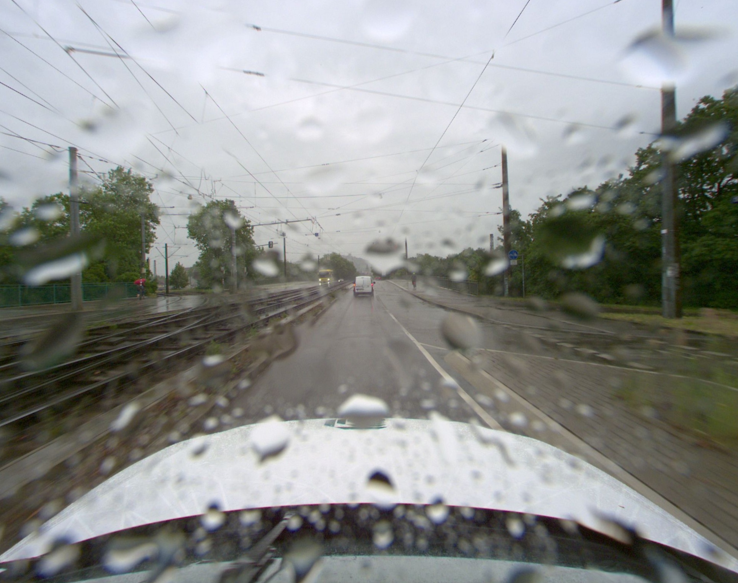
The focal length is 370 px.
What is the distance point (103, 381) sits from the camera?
494 cm

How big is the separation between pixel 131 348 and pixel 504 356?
23.9ft

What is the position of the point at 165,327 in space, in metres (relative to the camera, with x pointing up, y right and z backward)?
(-1.16, -6.69, -11.89)

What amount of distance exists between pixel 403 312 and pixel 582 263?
1103cm

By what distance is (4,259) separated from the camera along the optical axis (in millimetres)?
20339

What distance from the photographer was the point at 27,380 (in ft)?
17.2

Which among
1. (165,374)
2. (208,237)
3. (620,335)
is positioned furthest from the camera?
(208,237)

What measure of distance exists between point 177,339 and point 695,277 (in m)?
22.8

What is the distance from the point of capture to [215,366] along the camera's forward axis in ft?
18.2

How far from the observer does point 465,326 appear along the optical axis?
1189 cm

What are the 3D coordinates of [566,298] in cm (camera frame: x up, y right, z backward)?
(-37, 1135, -2216)

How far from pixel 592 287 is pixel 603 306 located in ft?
11.4

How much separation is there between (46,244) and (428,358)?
98.2 feet

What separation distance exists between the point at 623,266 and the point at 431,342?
54.8 ft

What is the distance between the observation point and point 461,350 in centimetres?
726

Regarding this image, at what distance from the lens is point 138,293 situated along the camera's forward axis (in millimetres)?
30873

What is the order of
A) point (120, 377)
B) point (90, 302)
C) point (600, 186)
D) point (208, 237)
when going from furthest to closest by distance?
point (208, 237)
point (90, 302)
point (600, 186)
point (120, 377)

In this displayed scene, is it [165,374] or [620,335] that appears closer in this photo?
[620,335]

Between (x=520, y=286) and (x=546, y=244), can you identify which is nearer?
(x=546, y=244)

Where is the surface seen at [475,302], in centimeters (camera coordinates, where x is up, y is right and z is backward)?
(-58, 597, -2146)

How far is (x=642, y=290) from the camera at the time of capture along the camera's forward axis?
786 inches

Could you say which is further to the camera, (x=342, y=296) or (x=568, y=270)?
(x=342, y=296)

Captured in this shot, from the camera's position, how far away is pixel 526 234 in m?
29.3
